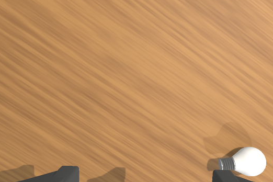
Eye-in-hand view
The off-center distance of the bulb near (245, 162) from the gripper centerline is 9.9 centimeters right.
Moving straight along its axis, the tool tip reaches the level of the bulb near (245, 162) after 10.4 centimeters.
